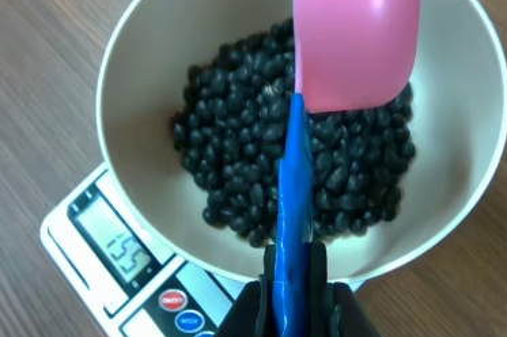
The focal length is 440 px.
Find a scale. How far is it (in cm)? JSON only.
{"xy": [158, 302], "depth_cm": 23.2}
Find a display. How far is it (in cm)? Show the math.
Pixel: (112, 237)
Edge pixels: (101, 249), (128, 228)
Size in the image = sqrt((128 - 101)**2 + (249 - 228)**2) = 34 px
True size ~ 1.9 cm
Depth = focal length * true size / size in the image = 440 * 1.9 / 34 = 24.6 cm
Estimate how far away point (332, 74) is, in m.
0.126
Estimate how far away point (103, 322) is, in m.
0.233
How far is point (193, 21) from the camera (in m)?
0.225
